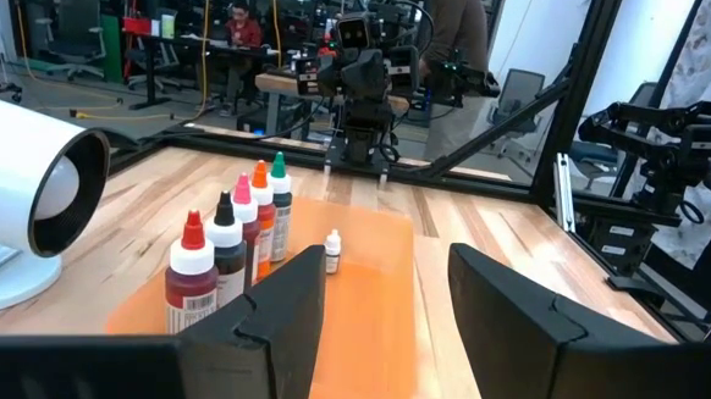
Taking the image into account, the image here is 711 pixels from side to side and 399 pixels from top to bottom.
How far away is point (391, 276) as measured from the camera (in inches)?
17.89

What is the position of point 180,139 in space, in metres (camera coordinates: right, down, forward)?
(-0.338, -0.116, 0.758)

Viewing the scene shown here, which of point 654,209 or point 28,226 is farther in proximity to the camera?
point 654,209

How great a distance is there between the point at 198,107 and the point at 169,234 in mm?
4090

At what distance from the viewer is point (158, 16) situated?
12.811ft

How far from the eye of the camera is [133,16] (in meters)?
3.884

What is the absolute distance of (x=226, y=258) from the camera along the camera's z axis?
0.304 metres

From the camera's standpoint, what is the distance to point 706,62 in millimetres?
2328

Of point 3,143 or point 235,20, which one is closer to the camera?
point 3,143

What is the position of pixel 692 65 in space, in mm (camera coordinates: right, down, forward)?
(2092, -836, 2428)

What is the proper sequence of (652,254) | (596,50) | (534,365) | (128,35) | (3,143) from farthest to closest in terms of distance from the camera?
1. (128,35)
2. (652,254)
3. (596,50)
4. (3,143)
5. (534,365)

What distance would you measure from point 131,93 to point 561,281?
480.2 cm

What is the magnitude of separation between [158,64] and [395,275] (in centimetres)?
465.2

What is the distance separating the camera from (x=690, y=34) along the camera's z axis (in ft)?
8.148

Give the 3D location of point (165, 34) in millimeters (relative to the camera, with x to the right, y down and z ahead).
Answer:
(-1898, -1649, 3899)

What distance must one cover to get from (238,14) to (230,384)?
4265 millimetres

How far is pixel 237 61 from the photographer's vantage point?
3.773 m

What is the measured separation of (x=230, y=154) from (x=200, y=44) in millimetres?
3718

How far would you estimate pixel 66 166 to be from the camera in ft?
1.028

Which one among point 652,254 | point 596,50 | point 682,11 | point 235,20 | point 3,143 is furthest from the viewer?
point 235,20

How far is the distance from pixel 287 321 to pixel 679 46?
3.449 meters

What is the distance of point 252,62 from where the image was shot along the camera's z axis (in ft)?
12.384

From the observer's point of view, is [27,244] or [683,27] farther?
[683,27]
